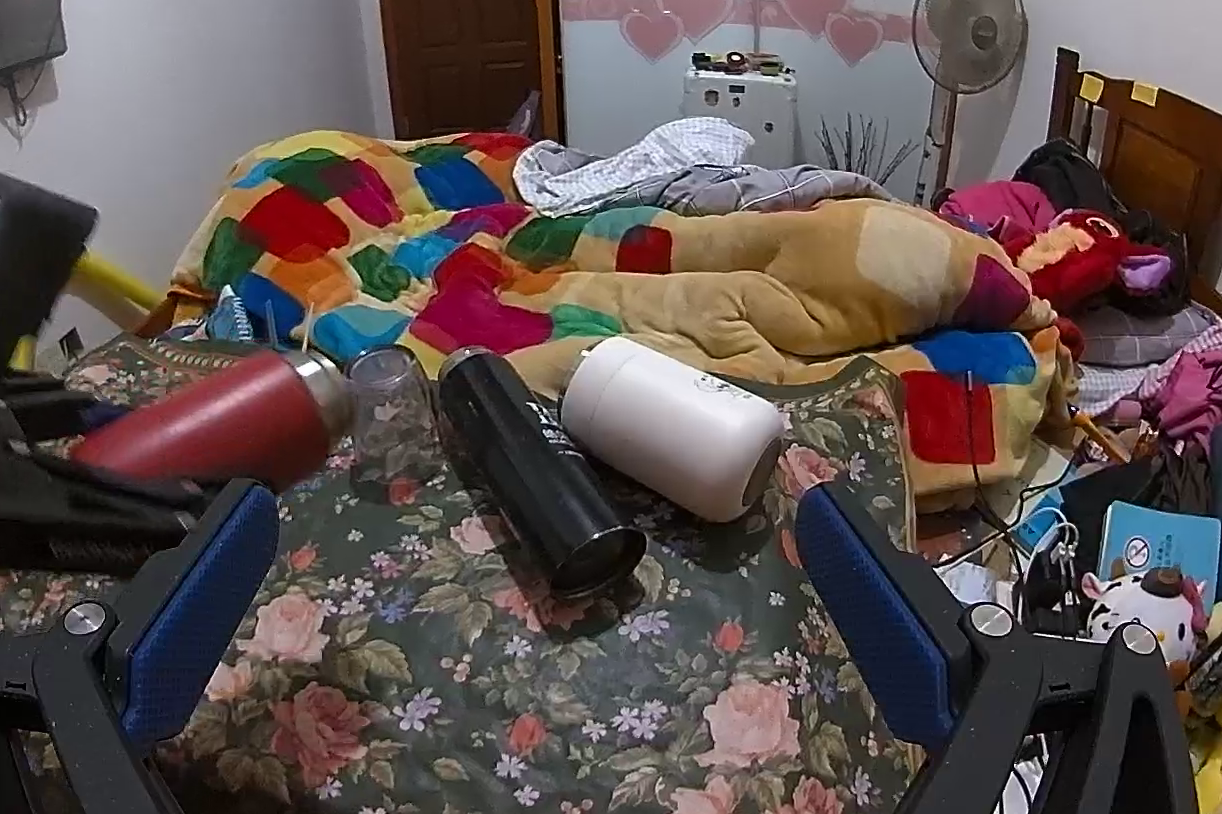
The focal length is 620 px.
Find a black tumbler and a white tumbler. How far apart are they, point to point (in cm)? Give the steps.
Black tumbler: pixel (552, 500), depth ~ 34.0 cm
White tumbler: pixel (675, 428), depth ~ 36.3 cm
Difference across the image ~ 8.4 cm
Depth difference = 36.3 - 34.0 = 2.3 cm
Straight-line distance = sqrt(difference across the image**2 + depth difference**2) = sqrt(8.4**2 + 2.3**2) = 8.7 cm
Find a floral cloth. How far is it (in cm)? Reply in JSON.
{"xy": [419, 753], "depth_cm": 26.4}
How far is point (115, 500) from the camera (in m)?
0.15
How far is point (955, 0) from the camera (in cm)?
126.4
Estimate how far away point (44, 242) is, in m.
0.12
